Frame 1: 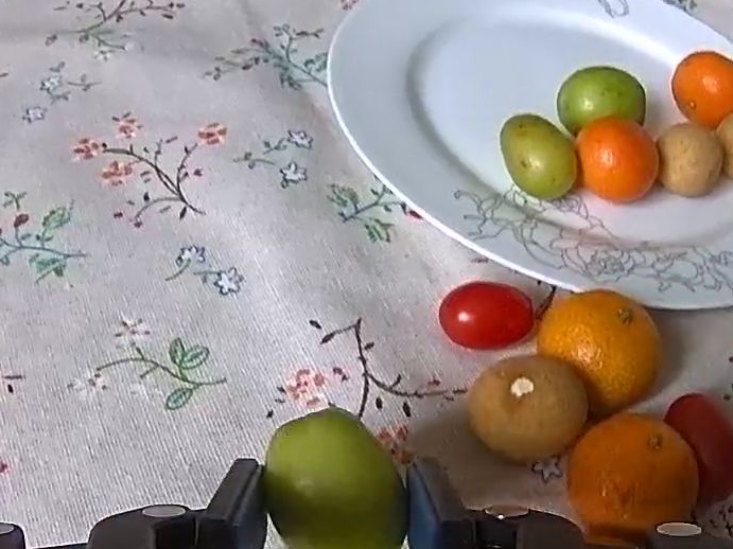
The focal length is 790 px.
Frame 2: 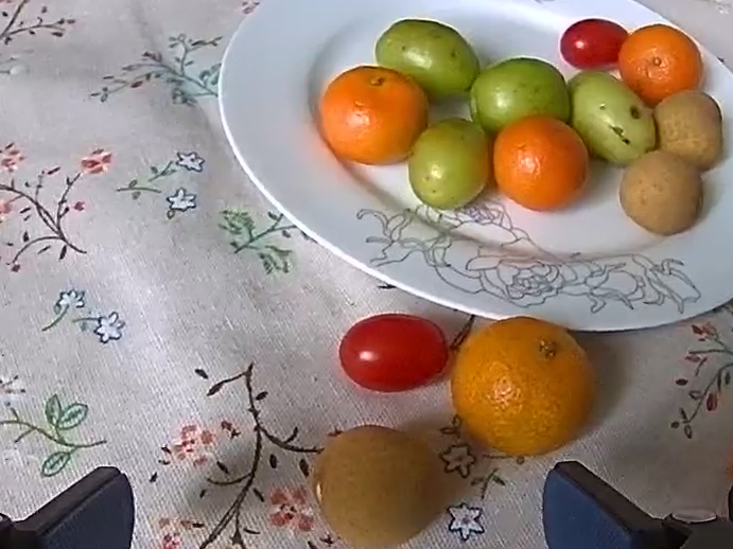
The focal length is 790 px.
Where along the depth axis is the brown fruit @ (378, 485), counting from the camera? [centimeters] 16.1 centimetres
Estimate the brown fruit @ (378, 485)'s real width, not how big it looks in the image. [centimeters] 2.9 centimetres
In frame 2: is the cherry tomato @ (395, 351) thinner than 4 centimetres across yes
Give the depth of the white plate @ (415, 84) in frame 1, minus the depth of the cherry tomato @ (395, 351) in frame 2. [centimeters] 9.8 centimetres
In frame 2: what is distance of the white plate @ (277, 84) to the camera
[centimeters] 26.1 centimetres
